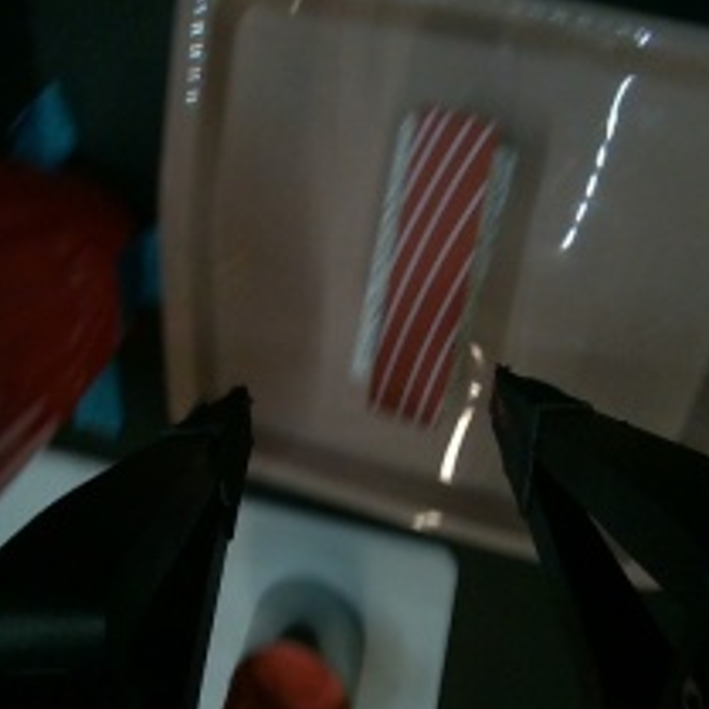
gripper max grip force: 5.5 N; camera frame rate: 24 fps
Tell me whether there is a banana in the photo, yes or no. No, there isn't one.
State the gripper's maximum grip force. 5.5 N
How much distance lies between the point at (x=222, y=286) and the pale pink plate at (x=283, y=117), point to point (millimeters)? 57
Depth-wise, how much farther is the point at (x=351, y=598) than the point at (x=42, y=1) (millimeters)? 43
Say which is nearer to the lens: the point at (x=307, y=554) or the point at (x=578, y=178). point at (x=578, y=178)
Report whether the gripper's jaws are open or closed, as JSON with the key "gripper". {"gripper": "open"}
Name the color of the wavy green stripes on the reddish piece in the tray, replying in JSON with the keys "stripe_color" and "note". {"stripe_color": "white", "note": "The stripes are white or pale, not green."}
